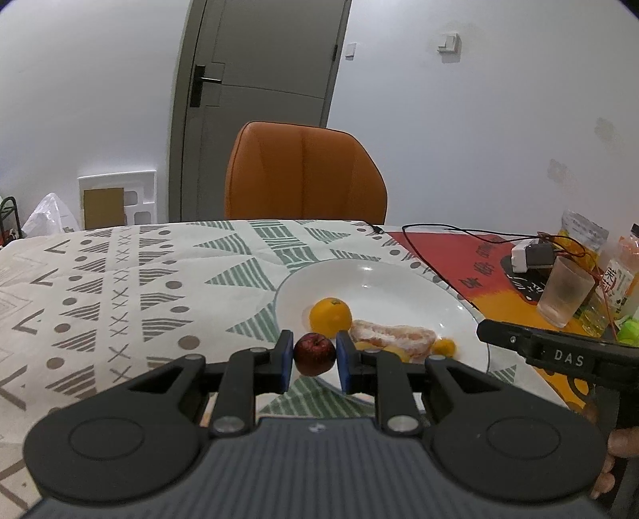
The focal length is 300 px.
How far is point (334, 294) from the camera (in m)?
0.314
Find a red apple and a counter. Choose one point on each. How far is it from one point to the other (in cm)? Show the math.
Red apple: pixel (315, 353), depth ~ 13.0 cm
Counter: pixel (119, 272), depth ~ 29.5 cm
Gap across the image ~ 23.4 cm
Depth gap = 29.5 - 13.0 = 16.5 cm
Total distance = sqrt(gap across the image**2 + depth gap**2) = sqrt(23.4**2 + 16.5**2) = 28.6 cm
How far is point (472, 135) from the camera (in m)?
0.827
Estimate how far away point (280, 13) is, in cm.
116.9
